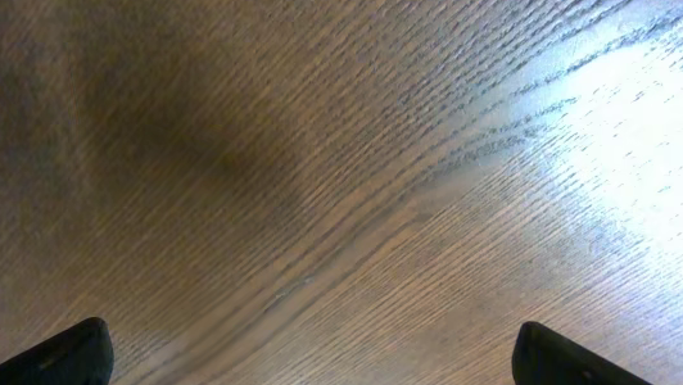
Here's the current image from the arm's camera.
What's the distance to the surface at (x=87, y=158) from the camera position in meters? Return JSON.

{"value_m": 0.135}

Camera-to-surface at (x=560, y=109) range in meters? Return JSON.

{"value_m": 0.143}

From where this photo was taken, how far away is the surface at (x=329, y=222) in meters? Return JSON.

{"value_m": 0.154}

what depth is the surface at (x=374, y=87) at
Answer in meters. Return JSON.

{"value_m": 0.134}

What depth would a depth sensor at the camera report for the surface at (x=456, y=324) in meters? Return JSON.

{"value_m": 0.179}

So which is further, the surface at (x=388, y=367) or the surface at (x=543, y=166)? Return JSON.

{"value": "surface at (x=388, y=367)"}

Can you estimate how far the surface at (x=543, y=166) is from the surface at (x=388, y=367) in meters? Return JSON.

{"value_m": 0.106}

